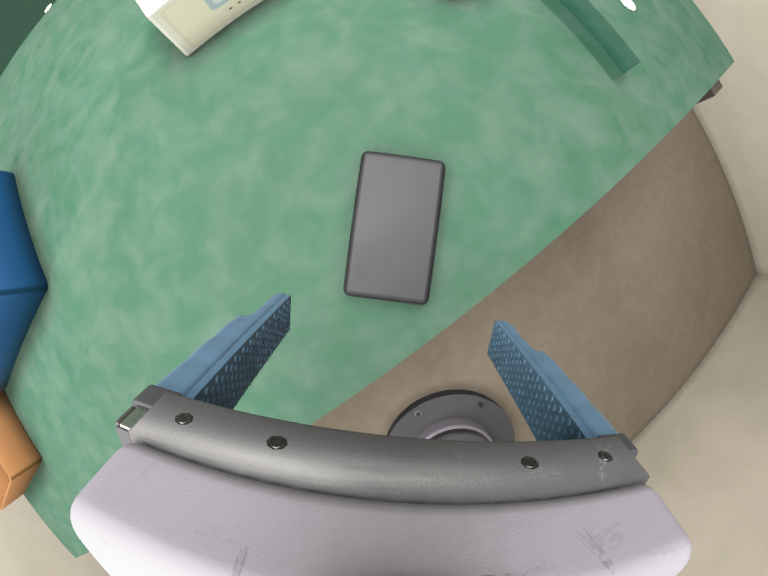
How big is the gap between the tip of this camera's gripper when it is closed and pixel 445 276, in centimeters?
13.0

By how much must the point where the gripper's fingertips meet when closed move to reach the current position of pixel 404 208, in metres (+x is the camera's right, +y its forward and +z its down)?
(0.014, 0.093, -0.096)

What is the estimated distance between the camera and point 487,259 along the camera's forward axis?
0.319 metres

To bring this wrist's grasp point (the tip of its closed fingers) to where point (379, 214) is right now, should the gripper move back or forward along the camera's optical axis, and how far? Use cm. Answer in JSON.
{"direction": "forward", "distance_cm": 9.4}

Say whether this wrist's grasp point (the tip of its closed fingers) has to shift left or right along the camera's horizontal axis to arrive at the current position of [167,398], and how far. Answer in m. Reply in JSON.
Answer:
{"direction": "left", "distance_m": 0.061}

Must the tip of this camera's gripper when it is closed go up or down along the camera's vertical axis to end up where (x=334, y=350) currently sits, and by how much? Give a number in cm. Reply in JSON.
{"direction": "down", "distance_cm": 3.8}

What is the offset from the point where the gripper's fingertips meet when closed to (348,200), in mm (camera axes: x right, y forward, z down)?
(-39, 106, -108)

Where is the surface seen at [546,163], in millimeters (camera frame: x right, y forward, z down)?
(172, 310, -132)

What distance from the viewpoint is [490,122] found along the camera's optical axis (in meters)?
0.306

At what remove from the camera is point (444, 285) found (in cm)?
32.1

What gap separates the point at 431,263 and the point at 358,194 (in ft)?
0.304

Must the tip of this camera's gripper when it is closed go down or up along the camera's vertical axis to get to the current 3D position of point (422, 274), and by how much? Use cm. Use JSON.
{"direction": "up", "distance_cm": 3.6}

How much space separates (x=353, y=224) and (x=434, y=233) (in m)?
0.075

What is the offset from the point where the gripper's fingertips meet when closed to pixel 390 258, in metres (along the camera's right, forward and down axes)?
(0.001, 0.097, -0.051)

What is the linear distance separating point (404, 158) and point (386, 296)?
130mm

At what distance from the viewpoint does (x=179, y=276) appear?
0.319 meters

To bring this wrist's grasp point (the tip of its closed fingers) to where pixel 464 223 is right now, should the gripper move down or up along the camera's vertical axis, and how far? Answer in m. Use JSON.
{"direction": "up", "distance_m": 0.087}

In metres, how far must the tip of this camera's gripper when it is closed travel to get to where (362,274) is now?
0.108

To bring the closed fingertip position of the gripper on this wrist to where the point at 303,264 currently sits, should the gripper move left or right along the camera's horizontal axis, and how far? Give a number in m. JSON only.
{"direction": "left", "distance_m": 0.083}

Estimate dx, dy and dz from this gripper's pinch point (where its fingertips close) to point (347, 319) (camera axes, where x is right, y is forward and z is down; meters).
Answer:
(-0.041, 0.117, 0.007)
